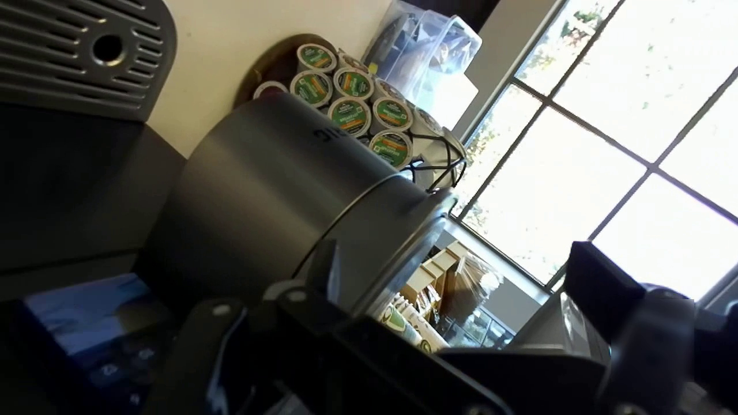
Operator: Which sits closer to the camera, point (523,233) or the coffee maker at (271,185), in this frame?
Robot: Between point (523,233) and the coffee maker at (271,185), the one that comes first in depth is the coffee maker at (271,185).
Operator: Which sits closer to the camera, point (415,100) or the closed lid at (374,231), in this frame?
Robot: Between point (415,100) and the closed lid at (374,231), the one that comes first in depth is the closed lid at (374,231).
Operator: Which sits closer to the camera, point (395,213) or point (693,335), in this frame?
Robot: Between point (395,213) and point (693,335), the one that comes first in depth is point (693,335).
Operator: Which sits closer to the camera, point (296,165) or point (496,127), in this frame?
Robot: Between point (296,165) and point (496,127), the one that comes first in depth is point (296,165).
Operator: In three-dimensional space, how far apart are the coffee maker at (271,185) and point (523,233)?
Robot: The vector from the coffee maker at (271,185) to point (523,233) has a length of 336.7 centimeters.
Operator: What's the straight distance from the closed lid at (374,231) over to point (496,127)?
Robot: The real-world distance between the closed lid at (374,231) and point (496,127) is approximately 332.6 centimeters.
